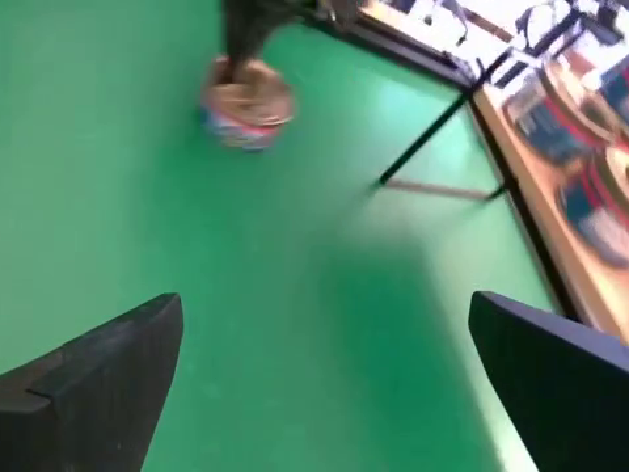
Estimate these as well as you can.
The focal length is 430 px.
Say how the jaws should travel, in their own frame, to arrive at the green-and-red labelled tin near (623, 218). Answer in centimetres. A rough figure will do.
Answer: 23 centimetres right, then 4 centimetres down, then 19 centimetres forward.
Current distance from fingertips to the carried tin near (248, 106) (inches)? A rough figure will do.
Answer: ~12 inches.
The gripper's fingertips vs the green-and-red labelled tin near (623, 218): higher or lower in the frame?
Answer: Lower.
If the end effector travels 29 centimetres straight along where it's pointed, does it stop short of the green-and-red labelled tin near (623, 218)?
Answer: No.
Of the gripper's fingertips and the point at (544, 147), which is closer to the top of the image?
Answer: The point at (544, 147).
